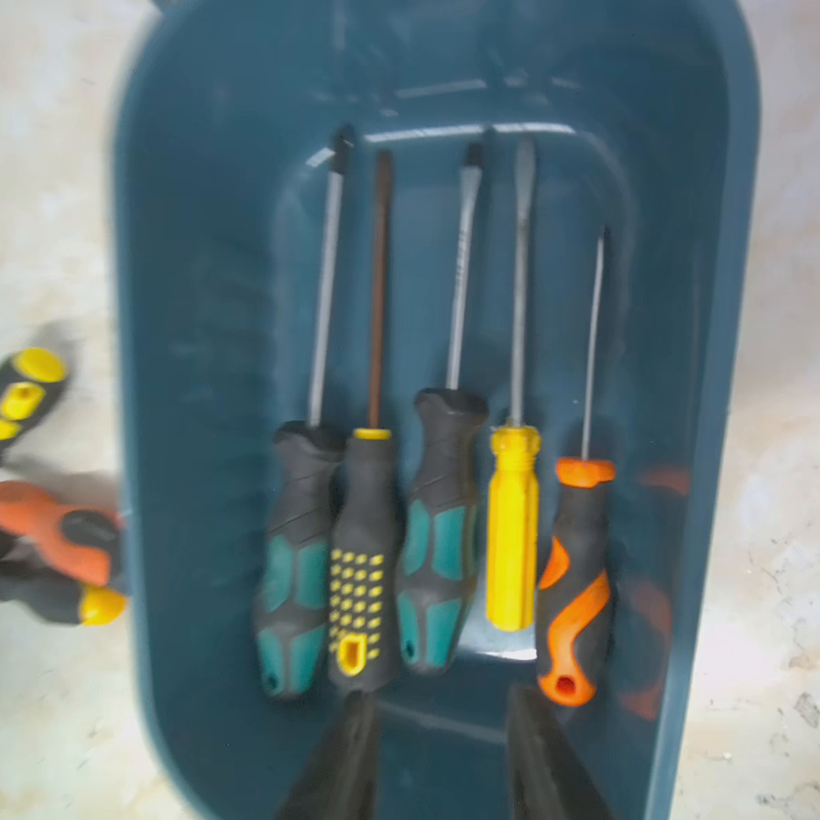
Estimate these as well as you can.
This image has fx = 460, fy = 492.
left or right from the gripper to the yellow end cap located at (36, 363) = Left.
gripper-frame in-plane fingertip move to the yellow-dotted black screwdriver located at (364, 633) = Left 3.1 cm and down 5.2 cm.
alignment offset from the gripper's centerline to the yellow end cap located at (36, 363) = Left 18.9 cm and up 2.1 cm.
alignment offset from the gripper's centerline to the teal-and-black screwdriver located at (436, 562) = Left 0.4 cm and down 2.1 cm.
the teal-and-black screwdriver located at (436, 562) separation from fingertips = 6.6 cm.
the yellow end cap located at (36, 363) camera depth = 21.1 cm.
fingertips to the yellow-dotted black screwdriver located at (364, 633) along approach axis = 6.0 cm.
